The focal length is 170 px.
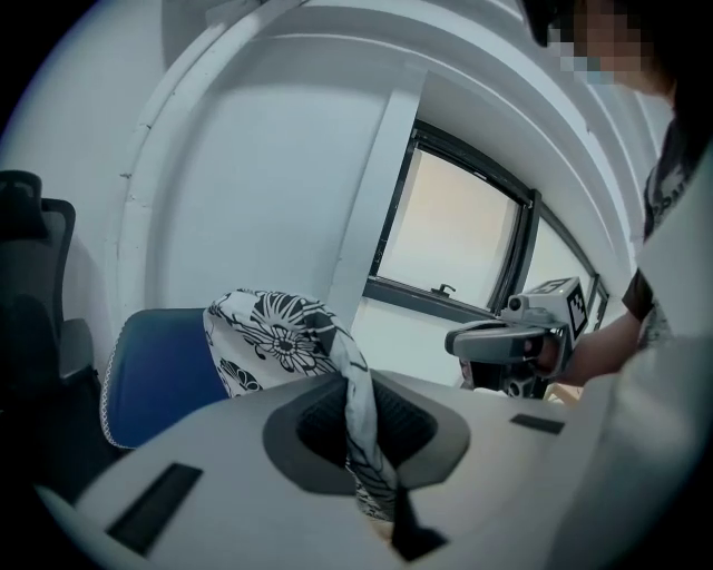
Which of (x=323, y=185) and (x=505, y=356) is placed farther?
(x=323, y=185)

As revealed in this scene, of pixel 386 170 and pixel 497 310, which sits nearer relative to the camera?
pixel 386 170

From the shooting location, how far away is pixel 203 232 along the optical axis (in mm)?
434

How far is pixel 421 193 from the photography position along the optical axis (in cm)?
76.5

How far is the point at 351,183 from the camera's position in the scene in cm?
43.0

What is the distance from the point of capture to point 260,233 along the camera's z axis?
1.465 feet

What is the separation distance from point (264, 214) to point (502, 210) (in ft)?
4.09

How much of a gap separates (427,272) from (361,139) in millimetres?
674

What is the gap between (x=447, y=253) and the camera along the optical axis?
0.83 m

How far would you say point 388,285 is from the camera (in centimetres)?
77.8

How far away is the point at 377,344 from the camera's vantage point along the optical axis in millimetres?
897

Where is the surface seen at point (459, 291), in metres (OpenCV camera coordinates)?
(0.590, 0.037, 0.876)

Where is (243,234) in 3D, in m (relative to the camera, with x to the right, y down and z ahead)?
(-0.343, -0.153, 0.444)

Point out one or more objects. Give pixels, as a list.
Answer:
- fabric (266, 334)
- blue seat (157, 367)

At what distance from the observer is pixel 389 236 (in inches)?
31.59

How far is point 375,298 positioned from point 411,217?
1.461 ft

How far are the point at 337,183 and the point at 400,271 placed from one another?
1.773 ft

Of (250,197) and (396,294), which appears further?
(396,294)
